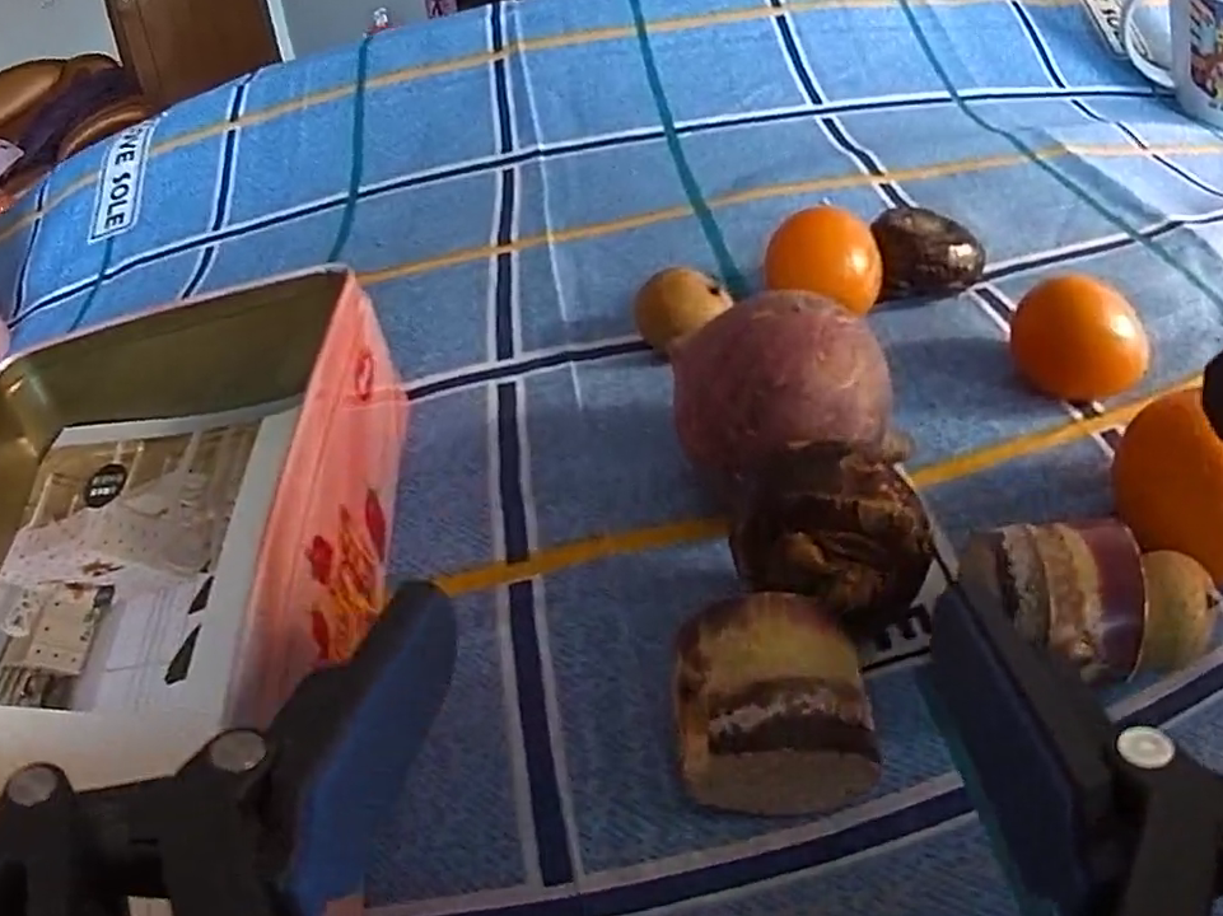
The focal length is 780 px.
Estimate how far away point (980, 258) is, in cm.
23.5
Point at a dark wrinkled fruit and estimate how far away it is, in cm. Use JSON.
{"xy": [832, 532], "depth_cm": 13.3}
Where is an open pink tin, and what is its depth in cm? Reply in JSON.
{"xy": [334, 462], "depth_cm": 16.0}
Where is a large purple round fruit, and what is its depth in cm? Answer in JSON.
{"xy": [782, 382], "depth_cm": 15.1}
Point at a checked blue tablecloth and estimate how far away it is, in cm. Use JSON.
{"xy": [1161, 182], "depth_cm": 29.8}
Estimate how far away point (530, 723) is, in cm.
14.0
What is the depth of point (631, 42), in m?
0.385
